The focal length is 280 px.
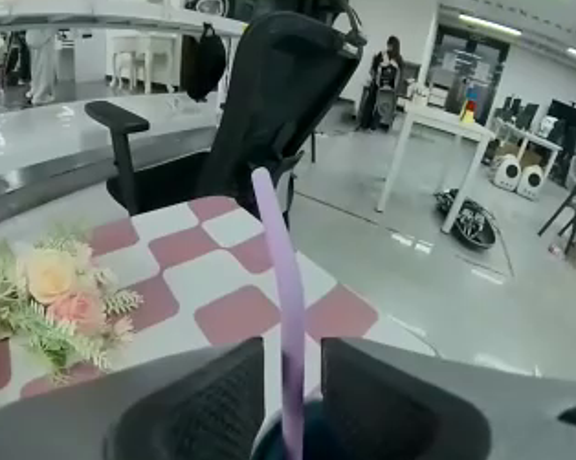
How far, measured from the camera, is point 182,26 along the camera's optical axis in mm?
836

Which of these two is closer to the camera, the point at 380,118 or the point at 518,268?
the point at 518,268

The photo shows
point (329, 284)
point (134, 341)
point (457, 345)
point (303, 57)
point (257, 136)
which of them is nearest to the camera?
point (134, 341)

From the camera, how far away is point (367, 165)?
265.9 centimetres

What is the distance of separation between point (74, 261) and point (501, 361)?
1526 millimetres

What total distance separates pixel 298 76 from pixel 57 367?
2.085 feet

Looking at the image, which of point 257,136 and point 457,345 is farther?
point 457,345

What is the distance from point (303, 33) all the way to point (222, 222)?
0.363m

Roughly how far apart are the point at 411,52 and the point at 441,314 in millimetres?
4449

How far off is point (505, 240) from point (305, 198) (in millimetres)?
1638

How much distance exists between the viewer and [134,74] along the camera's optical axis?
10.228 ft

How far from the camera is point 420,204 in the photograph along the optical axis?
7.002 feet

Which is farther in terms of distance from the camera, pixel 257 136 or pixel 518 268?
pixel 518 268

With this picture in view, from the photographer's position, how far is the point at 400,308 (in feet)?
4.013

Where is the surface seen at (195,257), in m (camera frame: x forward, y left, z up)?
(0.342, 0.118, -0.036)

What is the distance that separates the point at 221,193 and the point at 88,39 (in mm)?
4796

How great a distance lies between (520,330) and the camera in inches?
45.93

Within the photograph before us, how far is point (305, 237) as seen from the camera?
1.542 meters

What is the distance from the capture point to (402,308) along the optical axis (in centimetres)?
122.5

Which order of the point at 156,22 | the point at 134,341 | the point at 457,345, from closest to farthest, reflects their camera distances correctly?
the point at 134,341
the point at 156,22
the point at 457,345

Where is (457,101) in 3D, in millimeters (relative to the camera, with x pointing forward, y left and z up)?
(4609, -3377, 2487)

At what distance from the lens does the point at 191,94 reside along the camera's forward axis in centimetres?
94.1

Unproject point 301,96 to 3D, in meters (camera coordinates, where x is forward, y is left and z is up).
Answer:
(0.653, -0.036, 0.341)
